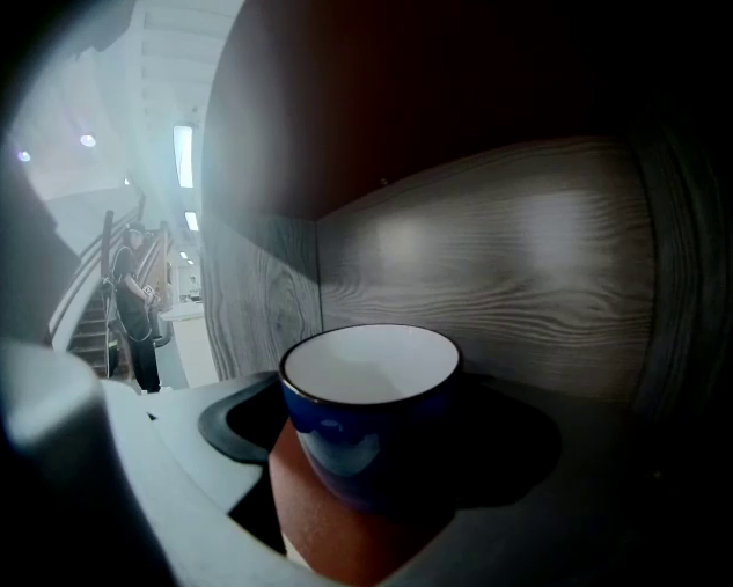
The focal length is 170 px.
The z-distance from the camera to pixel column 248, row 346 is 6.4 in.
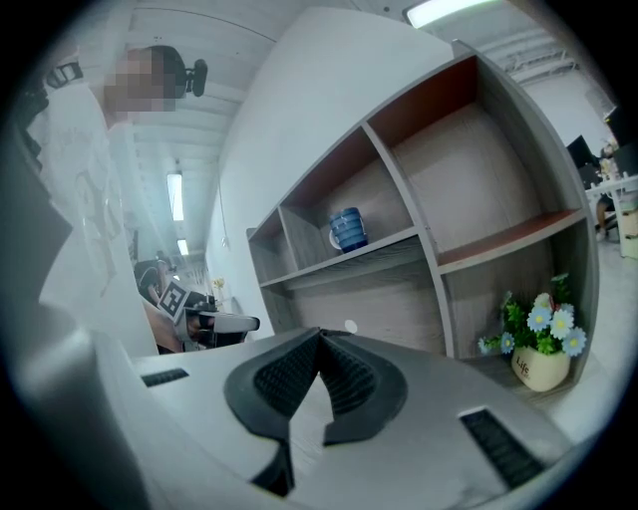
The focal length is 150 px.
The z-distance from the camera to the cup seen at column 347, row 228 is 12.7 in.
